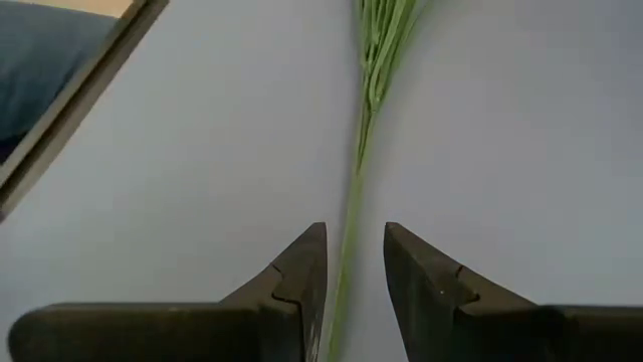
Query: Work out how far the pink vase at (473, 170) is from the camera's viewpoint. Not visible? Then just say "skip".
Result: skip
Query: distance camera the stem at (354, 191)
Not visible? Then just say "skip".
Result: Roughly 5.4 inches.
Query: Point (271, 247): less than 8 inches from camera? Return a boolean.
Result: True
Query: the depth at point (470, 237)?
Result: About 5.2 inches from the camera.
